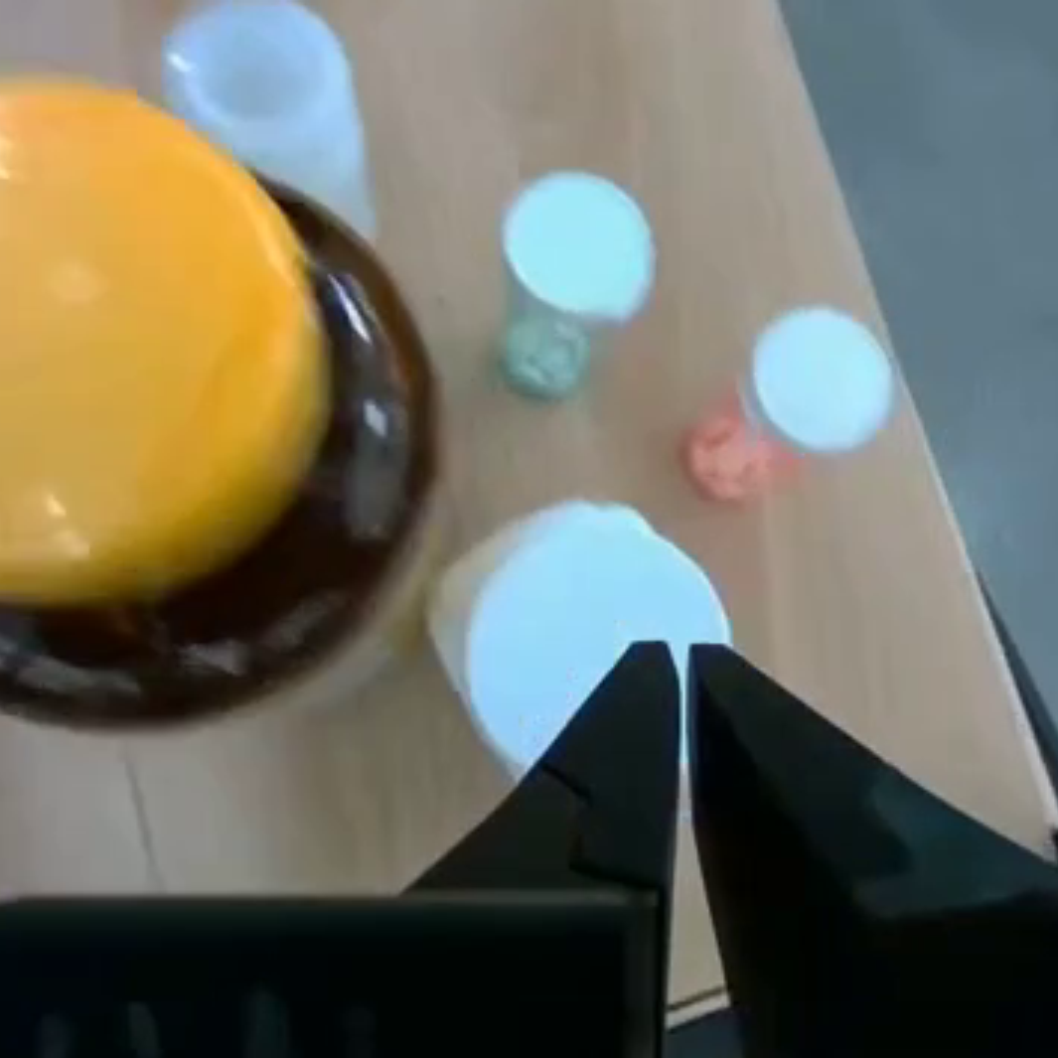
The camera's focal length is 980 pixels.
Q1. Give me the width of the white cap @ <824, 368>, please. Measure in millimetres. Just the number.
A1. 27

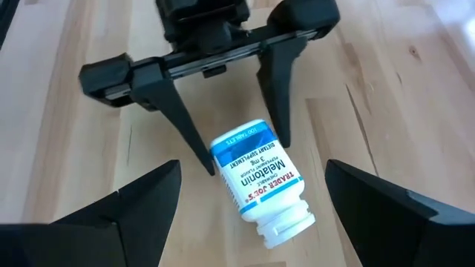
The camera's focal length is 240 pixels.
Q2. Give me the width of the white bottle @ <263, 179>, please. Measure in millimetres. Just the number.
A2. 48

